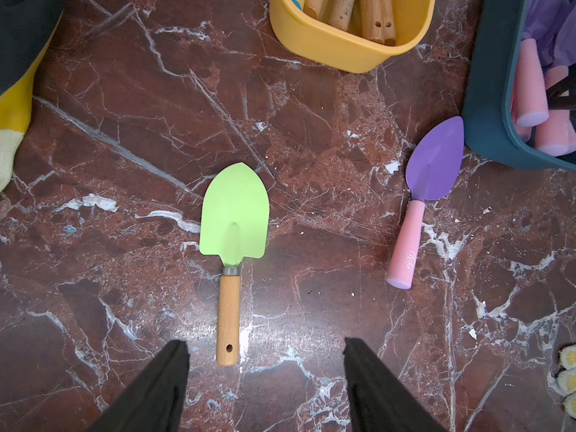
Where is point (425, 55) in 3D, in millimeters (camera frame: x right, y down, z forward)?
(175, -195, 332)

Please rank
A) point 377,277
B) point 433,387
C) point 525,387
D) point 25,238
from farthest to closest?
point 525,387
point 433,387
point 377,277
point 25,238

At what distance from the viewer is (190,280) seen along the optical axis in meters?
0.25

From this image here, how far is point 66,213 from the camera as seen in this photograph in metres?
0.22

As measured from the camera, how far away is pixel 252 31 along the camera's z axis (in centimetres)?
26.6

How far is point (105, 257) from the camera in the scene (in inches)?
8.98

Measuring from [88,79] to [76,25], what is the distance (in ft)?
0.16

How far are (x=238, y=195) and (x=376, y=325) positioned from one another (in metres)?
0.23

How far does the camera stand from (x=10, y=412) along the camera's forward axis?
207 millimetres

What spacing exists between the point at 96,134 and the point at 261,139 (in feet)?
0.55

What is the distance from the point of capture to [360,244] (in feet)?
1.02

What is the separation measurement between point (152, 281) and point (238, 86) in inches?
8.58

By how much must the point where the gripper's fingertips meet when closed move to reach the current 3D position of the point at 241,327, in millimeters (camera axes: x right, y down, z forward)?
(-44, 68, 175)

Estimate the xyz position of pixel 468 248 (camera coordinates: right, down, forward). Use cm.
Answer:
(24.4, 4.1, 35.8)

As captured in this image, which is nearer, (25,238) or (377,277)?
(25,238)

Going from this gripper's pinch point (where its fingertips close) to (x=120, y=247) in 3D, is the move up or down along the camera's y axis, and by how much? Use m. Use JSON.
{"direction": "up", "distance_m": 0.020}

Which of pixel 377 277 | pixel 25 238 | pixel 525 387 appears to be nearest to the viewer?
pixel 25 238

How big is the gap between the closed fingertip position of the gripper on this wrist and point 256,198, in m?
0.19

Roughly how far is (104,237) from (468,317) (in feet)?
1.52

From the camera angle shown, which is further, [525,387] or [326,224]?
[525,387]

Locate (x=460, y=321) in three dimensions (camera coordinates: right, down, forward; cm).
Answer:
(23.3, 13.5, 35.6)

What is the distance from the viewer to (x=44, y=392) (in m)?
0.21

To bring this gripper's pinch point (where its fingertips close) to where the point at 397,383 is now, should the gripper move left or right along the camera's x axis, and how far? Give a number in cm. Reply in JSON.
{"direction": "right", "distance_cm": 4.1}

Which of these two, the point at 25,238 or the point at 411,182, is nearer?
the point at 25,238

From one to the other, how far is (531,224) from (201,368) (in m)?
0.49

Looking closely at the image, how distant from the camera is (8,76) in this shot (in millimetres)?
178

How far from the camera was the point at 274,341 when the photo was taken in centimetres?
28.1
